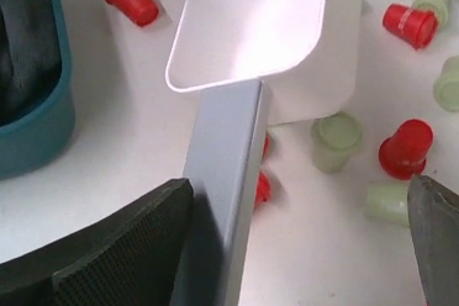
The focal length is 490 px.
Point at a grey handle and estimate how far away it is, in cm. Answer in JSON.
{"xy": [226, 147], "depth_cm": 15.4}
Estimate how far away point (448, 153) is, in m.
0.385
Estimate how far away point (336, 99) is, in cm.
18.3
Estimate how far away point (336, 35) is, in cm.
17.4
